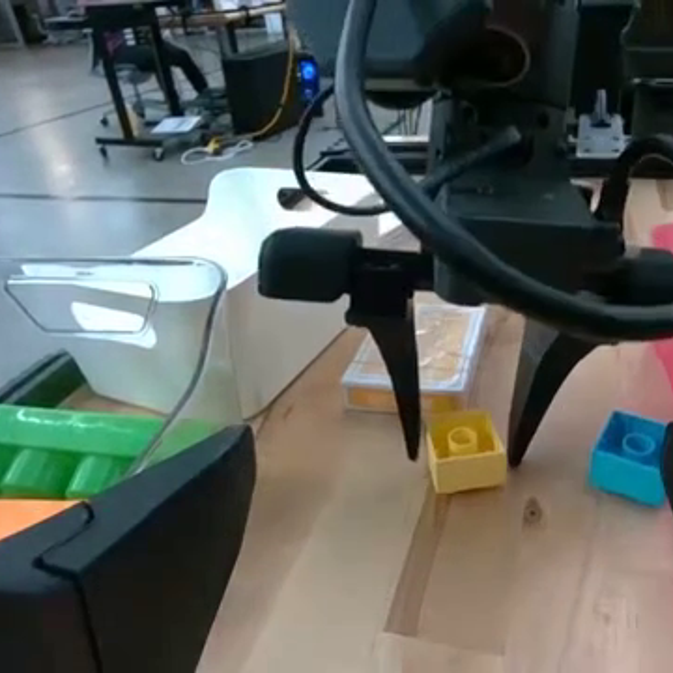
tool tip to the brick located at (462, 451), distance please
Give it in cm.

It measures 16.0 cm.

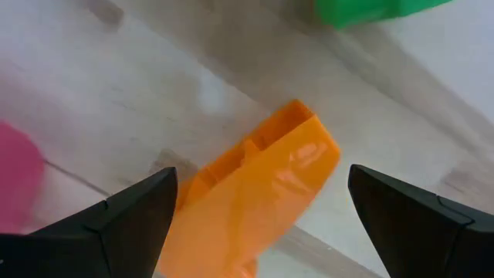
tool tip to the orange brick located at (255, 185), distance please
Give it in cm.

It measures 0.8 cm.

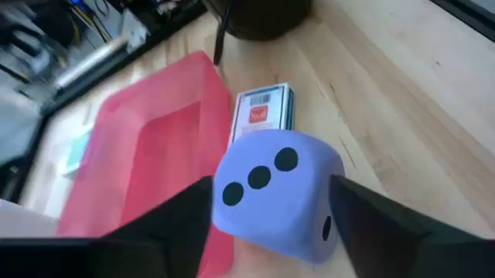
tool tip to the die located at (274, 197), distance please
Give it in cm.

It measures 4.7 cm.

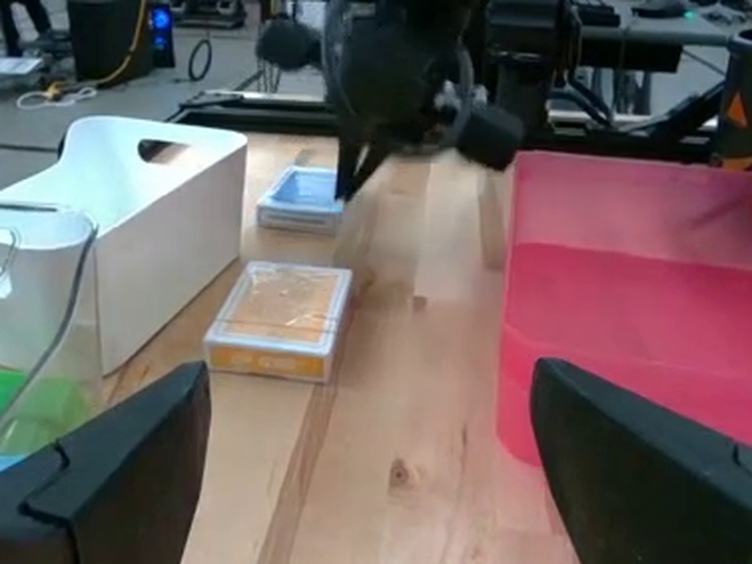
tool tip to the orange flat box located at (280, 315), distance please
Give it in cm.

It measures 24.6 cm.

